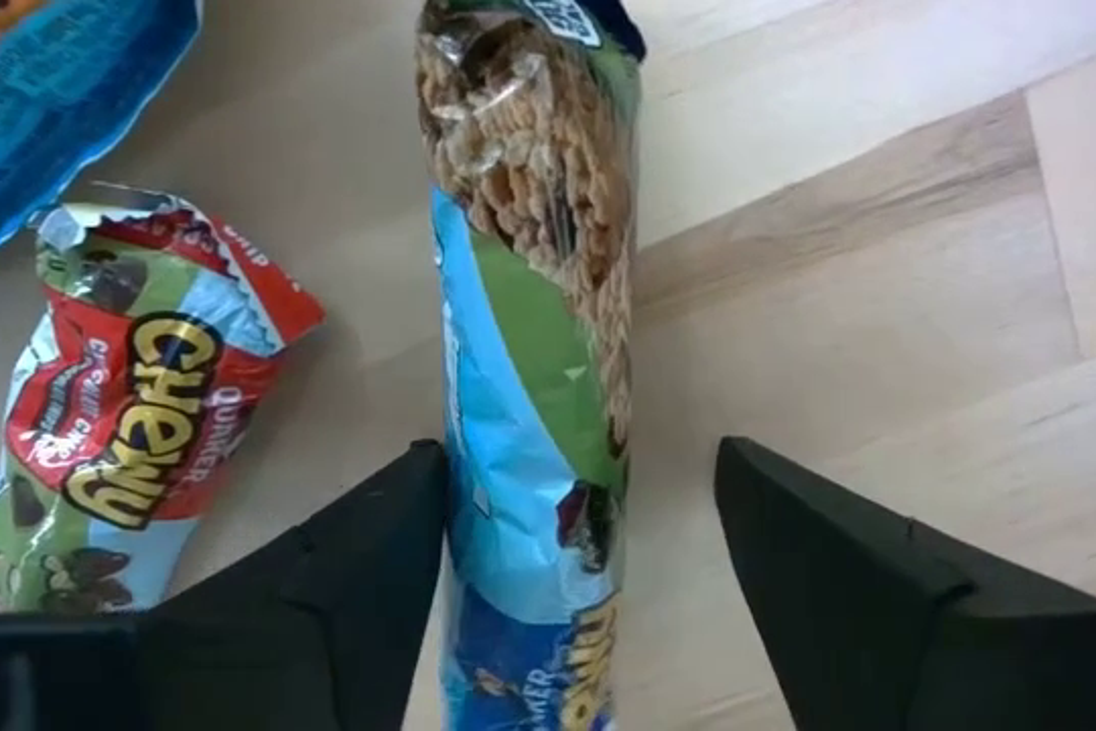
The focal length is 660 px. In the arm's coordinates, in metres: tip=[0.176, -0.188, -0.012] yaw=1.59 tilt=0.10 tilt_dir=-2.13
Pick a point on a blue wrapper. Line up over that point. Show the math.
Blue wrapper: pixel (11, 141)
Where the gripper would land: (597, 474)
Gap right in the image ≈ -0.072 m
Gap up in the image ≈ 0.051 m
Image right, in the arm's axes = (cos(yaw), sin(yaw)) = (cos(1.59), sin(1.59)) = (-0.019, 1.000)
Image up, in the arm's axes = (-sin(yaw), cos(yaw)) = (-1.000, -0.019)
Move = gap right · image right + gap up · image up = -0.072 · (-0.019, 1.000) + 0.051 · (-1.000, -0.019) = (-0.050, -0.073) m
Goal = tip + move = (0.176, -0.188) + (-0.050, -0.073) = (0.126, -0.261) m
Distance to move = √((-0.050)² + (-0.073)²) = 0.088 m
Lined up to begin with (within 0.02 m)? 0.088 ≥ 0.02, so no
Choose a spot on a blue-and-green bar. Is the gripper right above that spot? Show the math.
Blue-and-green bar: pixel (528, 407)
Where the gripper would land: (597, 474)
Gap right in the image ≈ -0.010 m
Gap up in the image ≈ 0.021 m
Image right, in the arm's axes = (cos(yaw), sin(yaw)) = (cos(1.59), sin(1.59)) = (-0.019, 1.000)
Image up, in the arm's axes = (-sin(yaw), cos(yaw)) = (-1.000, -0.019)
Move = gap right · image right + gap up · image up = -0.010 · (-0.019, 1.000) + 0.021 · (-1.000, -0.019) = (-0.021, -0.010) m
Goal = tip + move = (0.176, -0.188) + (-0.021, -0.010) = (0.155, -0.198) m
Distance to move = √((-0.021)² + (-0.010)²) = 0.023 m
Lined up (within 0.02 m)? 0.023 ≥ 0.02, so no
